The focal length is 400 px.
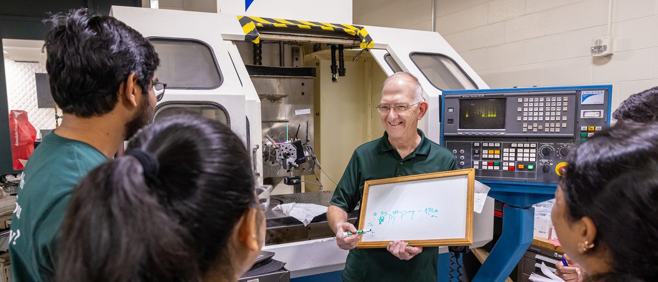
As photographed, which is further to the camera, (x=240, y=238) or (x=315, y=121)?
(x=315, y=121)

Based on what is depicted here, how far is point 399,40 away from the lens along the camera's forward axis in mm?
2094

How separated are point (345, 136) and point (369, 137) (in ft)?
0.65

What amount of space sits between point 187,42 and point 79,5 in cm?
222

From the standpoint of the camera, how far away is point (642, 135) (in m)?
0.67

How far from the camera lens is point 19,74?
10.2 ft

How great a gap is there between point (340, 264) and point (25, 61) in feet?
10.0

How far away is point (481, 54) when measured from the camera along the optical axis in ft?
9.19

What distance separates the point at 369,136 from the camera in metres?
2.95

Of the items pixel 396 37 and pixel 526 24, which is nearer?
pixel 396 37

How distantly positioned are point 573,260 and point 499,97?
1005 mm

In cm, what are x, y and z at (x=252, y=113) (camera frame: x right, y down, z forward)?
(-31, -11, 159)

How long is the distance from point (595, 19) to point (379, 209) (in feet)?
5.63

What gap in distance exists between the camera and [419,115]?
5.00ft

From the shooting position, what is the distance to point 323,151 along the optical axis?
2742mm

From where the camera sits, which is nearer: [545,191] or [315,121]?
[545,191]

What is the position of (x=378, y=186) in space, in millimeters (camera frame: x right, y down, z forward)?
(184, 169, 1476)

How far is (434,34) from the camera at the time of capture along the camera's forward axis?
7.45ft

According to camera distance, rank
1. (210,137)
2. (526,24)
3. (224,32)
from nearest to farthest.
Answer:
1. (210,137)
2. (224,32)
3. (526,24)

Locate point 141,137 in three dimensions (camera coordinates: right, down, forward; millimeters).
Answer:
(-287, -5, 607)

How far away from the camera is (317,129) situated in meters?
2.76

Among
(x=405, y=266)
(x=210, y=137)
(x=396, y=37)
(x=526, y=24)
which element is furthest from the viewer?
(x=526, y=24)

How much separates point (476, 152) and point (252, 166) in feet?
4.19
